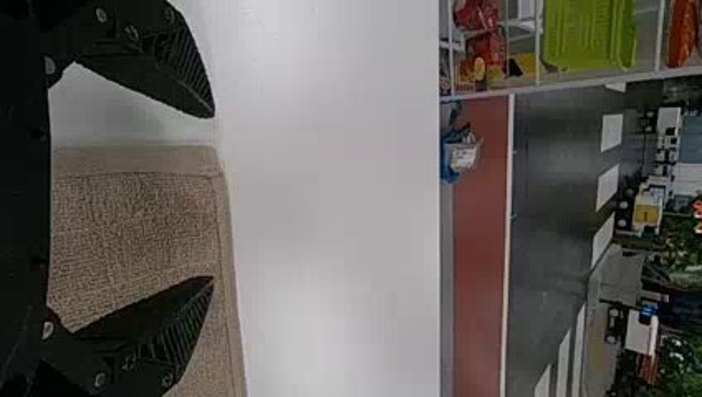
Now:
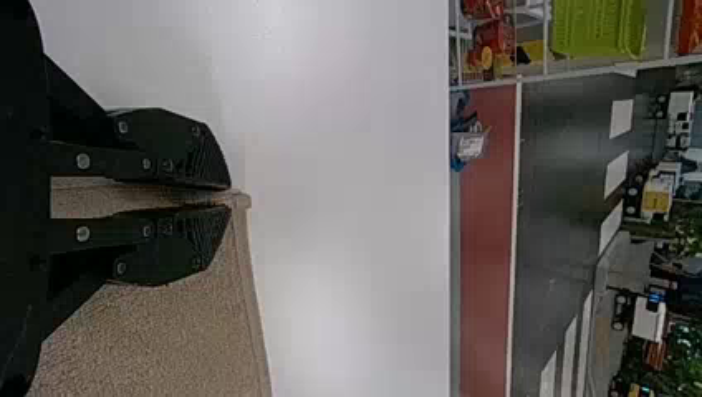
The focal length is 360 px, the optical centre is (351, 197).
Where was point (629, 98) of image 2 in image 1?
[619, 112]
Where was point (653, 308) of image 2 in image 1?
[645, 321]
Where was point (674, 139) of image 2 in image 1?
[663, 154]
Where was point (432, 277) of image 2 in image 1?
[421, 290]
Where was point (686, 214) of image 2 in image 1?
[675, 227]
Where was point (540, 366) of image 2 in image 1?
[534, 380]
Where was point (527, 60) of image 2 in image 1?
[519, 72]
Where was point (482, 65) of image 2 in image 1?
[475, 75]
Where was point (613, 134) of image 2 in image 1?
[604, 148]
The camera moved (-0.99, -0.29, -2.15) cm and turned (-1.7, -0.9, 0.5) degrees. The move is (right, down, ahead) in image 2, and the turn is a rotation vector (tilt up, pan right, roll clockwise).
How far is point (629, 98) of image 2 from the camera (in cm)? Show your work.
Same point in image 1: (619, 112)
Lens distortion: small
With the camera's turn undone = (619, 112) rotated by (1.7, 0.9, -0.5) degrees = (629, 97)
Disparity in y = 97 - 98 = -1 px, too small to triangulate
Depth by eye ≈ 621.8 cm
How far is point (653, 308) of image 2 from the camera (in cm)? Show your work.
Same point in image 1: (645, 321)
Lens distortion: small
With the camera's turn undone = (645, 321) rotated by (1.7, 0.9, -0.5) degrees = (653, 308)
Disparity in x = 653 - 653 = 0 px, too small to triangulate
Depth by eye ≈ 628.6 cm
